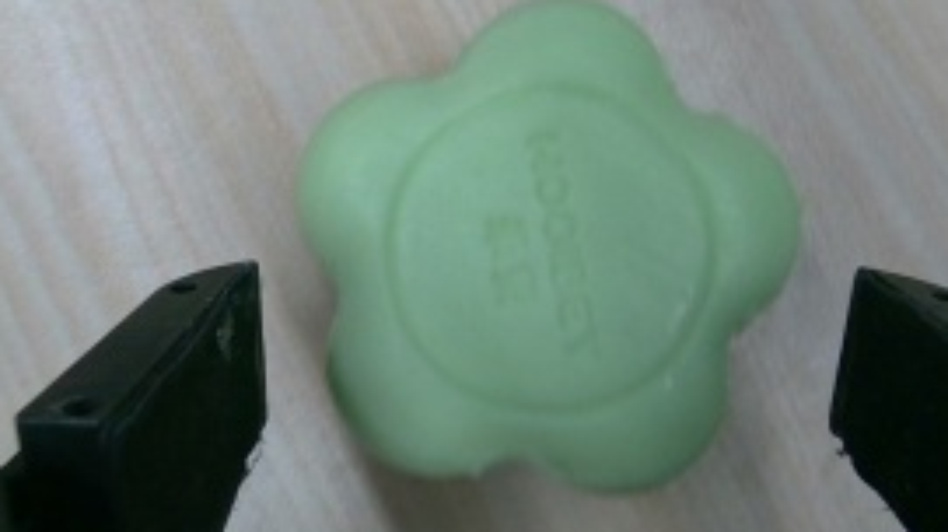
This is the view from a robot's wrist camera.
width of the green flower-shaped soap?
60 mm

Guess how far the green flower-shaped soap is from the lens.
88 mm

